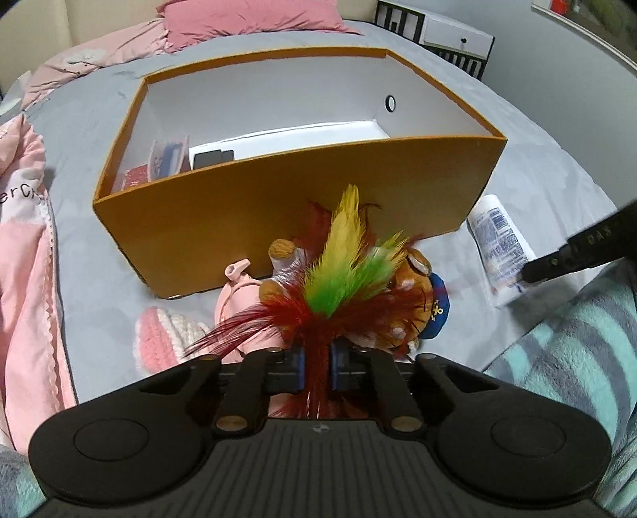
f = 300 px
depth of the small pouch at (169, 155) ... 17.8 centimetres
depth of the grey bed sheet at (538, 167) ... 39.9 centimetres
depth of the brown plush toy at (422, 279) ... 18.0 centimetres
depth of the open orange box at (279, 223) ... 19.6 centimetres
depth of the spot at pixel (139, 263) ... 18.2 centimetres
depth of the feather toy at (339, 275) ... 13.9 centimetres
